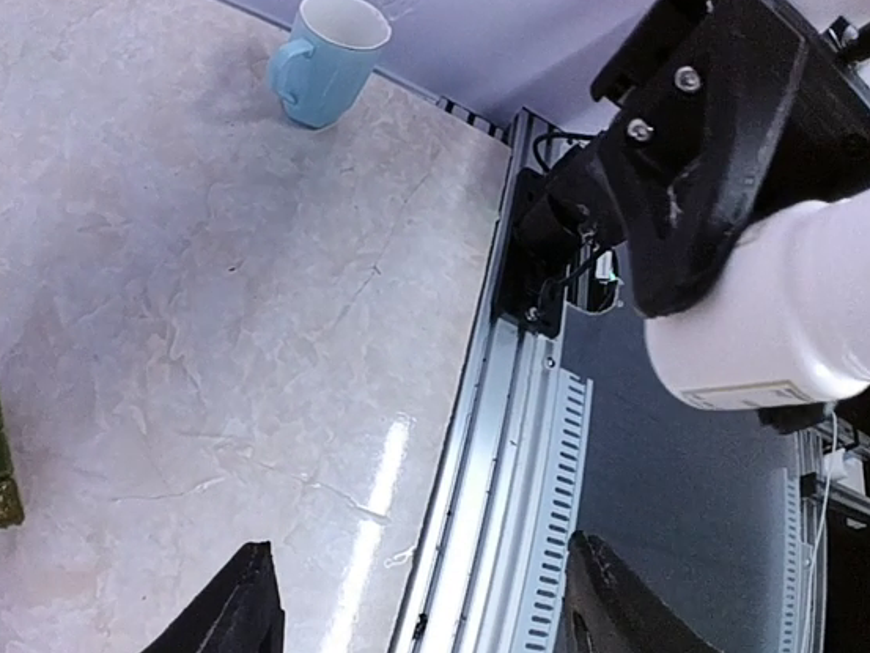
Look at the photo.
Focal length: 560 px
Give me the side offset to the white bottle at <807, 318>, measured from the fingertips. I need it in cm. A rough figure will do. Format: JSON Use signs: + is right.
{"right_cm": 5}
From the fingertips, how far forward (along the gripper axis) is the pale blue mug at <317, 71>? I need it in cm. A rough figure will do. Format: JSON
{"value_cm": 41}
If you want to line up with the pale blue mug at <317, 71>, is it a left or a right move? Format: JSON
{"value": "left"}
